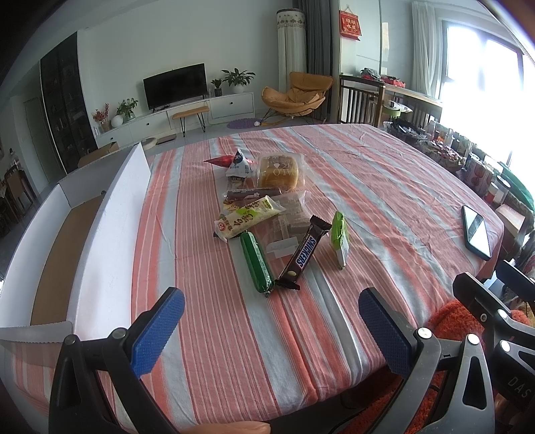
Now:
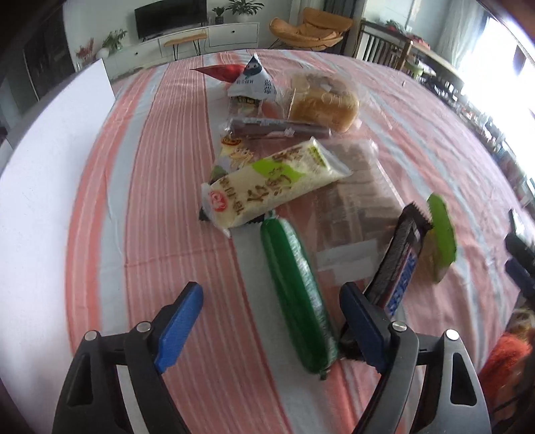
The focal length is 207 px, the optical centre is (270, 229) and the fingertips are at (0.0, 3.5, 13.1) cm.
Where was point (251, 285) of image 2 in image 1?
[237, 262]
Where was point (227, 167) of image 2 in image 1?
[226, 213]
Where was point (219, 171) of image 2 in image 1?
[222, 215]
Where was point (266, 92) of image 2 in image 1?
[246, 172]
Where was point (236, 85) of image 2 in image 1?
[230, 169]
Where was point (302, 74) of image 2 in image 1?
[266, 158]
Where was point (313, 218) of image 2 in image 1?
[267, 232]
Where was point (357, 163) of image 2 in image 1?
[293, 204]
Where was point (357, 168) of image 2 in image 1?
[291, 206]
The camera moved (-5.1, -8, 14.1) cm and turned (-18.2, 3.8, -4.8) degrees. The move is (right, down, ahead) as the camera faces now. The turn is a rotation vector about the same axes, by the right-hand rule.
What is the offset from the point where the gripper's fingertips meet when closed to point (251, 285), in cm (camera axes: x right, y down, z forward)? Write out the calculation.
In image 1: (237, 262)
Lens distortion: small
With the camera's turn undone = (237, 262) rotated by (18.2, -3.8, 4.8) degrees = (223, 192)
Disparity in y = 192 − 285 = -93 px
Pixels from centre = 192 − 229 = -37 px
Depth = (focal length × move down − pixels from centre × move ahead) ÷ disparity = (207 × (-8) − (-37) × 14.1) ÷ (-93) = (-1656 − (-521.7)) ÷ (-93) = -1134.3 ÷ (-93) = 12.2 cm
Right of the camera ≈ -1.1 cm
Down from the camera ≈ 3.5 cm
Offset = (right, down, depth) − fingertips = (-1.1, 3.5, 12.2) − (0.0, 3.5, 13.1) = (-1.1, 0.0, -0.9) cm
Between the fingers? yes
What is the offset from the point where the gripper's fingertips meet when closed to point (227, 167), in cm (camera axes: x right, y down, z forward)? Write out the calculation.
In image 1: (226, 213)
Lens distortion: too large to triangulate
Depth ≈ 14.7 cm
Right of the camera ≈ -3.2 cm
Down from the camera ≈ -4.6 cm
Offset = (right, down, depth) − fingertips = (-3.2, -4.6, 14.7) − (0.0, 3.5, 13.1) = (-3.2, -8.1, 1.6) cm
Between the fingers? no
